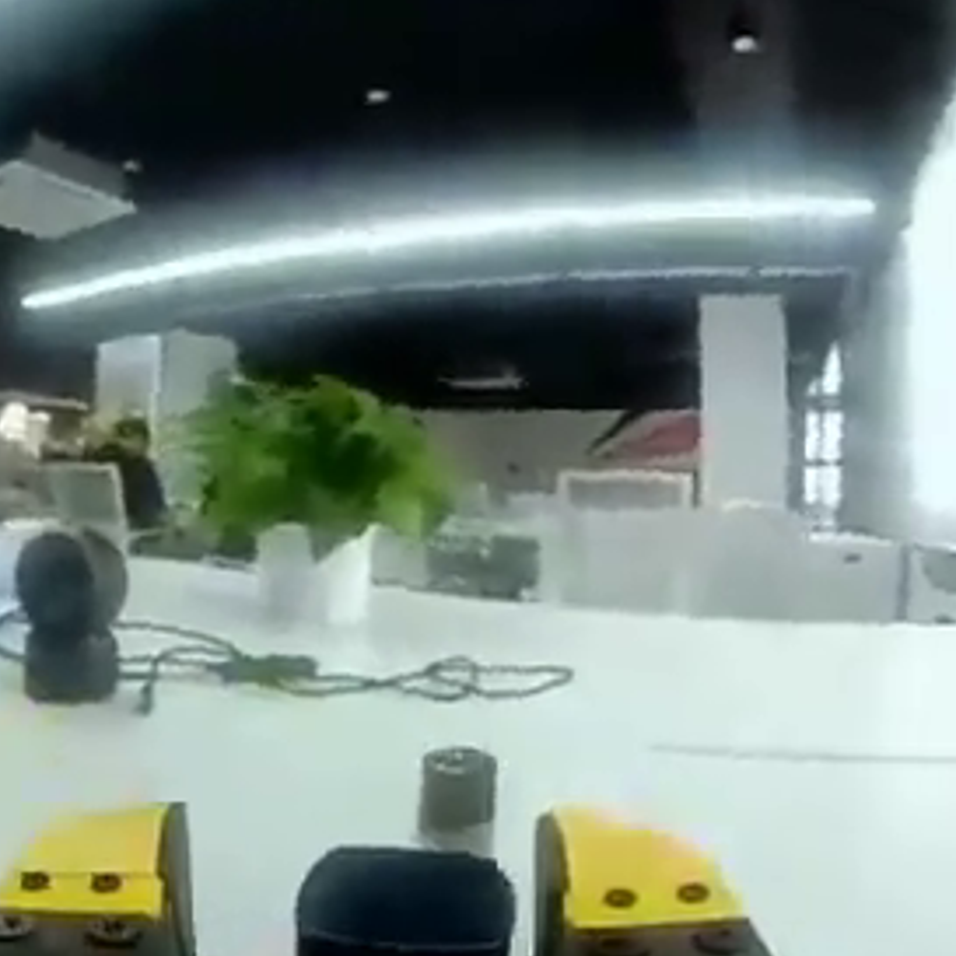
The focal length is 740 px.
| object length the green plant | 304 mm |
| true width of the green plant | 210 mm |
